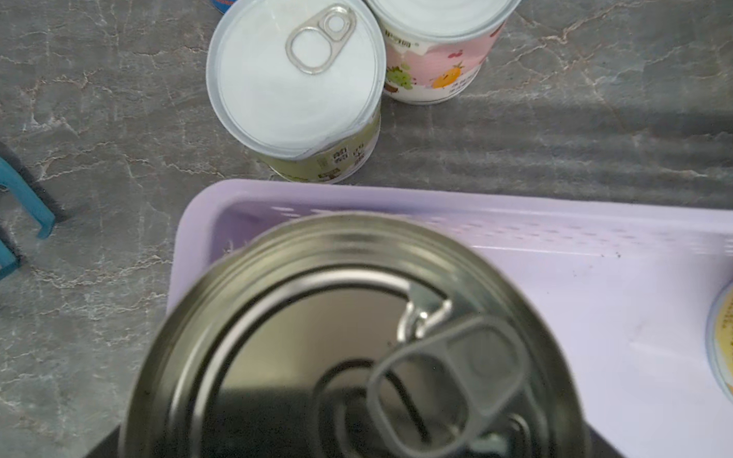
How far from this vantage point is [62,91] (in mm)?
198

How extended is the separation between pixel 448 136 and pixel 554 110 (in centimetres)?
6.2

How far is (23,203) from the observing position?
0.19 m

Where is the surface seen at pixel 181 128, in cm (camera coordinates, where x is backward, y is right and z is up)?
(-19.8, -11.1, 5.6)

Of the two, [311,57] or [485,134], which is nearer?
[311,57]

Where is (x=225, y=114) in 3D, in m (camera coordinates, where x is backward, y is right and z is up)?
(-0.137, -0.058, 0.044)

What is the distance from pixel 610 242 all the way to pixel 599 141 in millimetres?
54

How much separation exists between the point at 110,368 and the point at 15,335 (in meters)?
0.06

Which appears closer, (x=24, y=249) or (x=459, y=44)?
(x=459, y=44)

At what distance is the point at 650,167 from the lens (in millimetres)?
200

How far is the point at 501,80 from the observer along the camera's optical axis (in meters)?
0.20

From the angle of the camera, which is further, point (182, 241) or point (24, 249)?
point (24, 249)

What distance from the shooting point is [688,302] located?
194 mm

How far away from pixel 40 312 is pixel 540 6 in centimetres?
33.6

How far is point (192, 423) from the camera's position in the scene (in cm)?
7.2

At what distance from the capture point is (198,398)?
2.87 inches

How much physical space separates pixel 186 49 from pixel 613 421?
0.998 feet

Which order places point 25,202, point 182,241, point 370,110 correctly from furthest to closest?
point 25,202
point 370,110
point 182,241

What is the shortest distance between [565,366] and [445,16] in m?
0.13

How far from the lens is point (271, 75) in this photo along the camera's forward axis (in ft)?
0.45

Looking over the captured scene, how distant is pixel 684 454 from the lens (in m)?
0.19

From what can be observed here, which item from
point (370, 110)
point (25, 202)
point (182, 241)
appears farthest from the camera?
point (25, 202)

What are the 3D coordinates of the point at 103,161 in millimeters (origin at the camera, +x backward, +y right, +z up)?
(-196, -158, 38)
